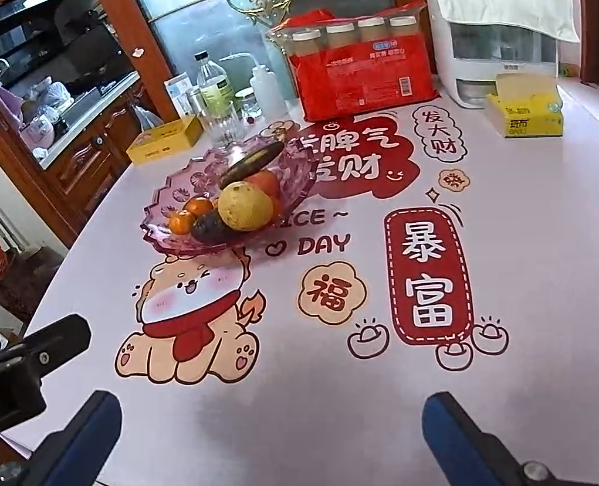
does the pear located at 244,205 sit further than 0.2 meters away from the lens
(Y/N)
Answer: Y.
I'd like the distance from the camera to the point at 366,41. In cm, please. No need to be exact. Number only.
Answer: 62
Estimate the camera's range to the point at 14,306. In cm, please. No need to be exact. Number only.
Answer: 121
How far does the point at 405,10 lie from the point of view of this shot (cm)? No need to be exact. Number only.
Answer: 60
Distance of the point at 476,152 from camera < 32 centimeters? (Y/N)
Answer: N.
